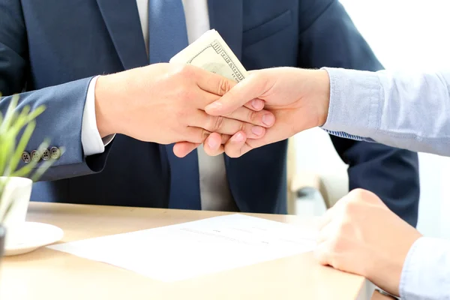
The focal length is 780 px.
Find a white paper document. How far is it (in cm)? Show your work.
Position in the image: (196, 247)
Endpoints: (50, 247), (313, 238)
Size in the image = sqrt((313 - 50)^2 + (247 - 238)^2) = 263 px
Actual size ≈ 25.8 cm
Distance = focal length * actual size / size in the image = 780 * 25.8 / 263 = 76.5 cm
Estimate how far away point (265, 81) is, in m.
0.92
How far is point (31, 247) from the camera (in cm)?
72.9
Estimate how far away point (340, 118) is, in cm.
94.6
